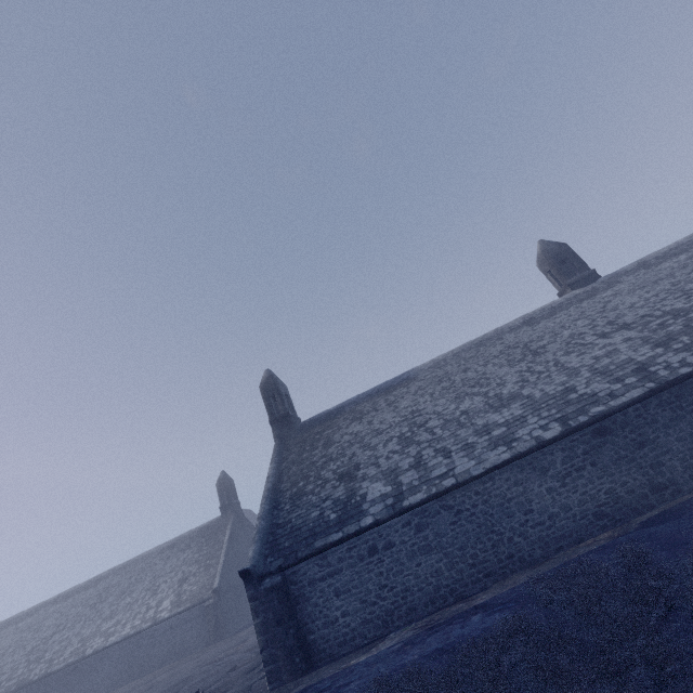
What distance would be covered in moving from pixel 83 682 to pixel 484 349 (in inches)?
1493

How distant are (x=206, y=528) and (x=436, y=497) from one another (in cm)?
3119

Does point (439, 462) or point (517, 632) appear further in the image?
point (439, 462)

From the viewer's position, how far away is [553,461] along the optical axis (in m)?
11.2

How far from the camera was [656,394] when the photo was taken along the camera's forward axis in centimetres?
1133

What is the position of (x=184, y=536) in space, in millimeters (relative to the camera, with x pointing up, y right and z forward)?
(-19075, -16249, 34781)

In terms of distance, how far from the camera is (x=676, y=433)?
10.8m

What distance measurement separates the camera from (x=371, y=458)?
14430mm

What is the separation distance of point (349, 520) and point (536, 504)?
6.08m

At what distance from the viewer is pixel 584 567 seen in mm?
7762

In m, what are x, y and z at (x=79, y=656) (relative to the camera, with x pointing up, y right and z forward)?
(-24.06, -20.70, 26.88)

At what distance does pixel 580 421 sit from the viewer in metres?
11.3

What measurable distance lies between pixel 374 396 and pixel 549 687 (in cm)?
1484

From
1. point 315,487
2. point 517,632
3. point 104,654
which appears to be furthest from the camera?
point 104,654

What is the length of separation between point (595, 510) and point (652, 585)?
544 cm

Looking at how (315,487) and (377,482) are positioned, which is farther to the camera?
(315,487)

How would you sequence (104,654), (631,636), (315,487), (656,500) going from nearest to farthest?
(631,636)
(656,500)
(315,487)
(104,654)

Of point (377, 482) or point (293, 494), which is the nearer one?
point (377, 482)

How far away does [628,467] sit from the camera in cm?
1072

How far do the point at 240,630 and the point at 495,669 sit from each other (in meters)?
27.6

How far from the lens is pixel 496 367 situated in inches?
645

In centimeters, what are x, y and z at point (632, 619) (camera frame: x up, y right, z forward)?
(-383, 401, 485)

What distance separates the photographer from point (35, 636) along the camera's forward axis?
3161 cm
